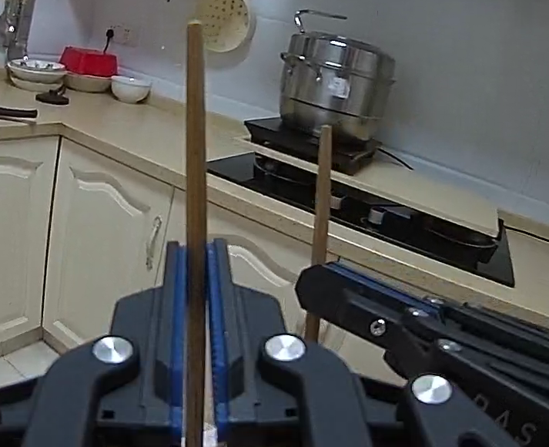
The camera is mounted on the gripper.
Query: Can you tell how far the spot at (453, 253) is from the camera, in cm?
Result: The spot at (453, 253) sits about 97.0 cm away.
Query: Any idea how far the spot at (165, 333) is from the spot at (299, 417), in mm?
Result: roughly 31 mm
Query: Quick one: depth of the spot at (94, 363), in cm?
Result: It's about 7.6 cm away.
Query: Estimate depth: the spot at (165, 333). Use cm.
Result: 8.8 cm or so.
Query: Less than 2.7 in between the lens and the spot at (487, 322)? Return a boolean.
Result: false
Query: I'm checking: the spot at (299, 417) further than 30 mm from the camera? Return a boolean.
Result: true
